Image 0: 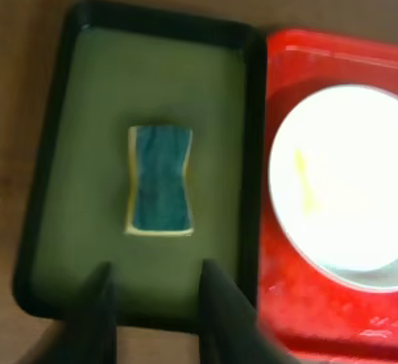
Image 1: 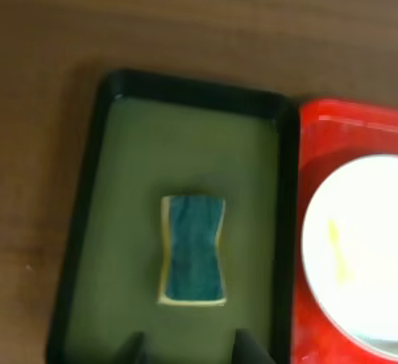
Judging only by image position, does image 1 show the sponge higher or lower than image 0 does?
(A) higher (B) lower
B
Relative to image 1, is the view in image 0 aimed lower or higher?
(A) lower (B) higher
A
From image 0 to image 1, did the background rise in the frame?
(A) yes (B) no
B
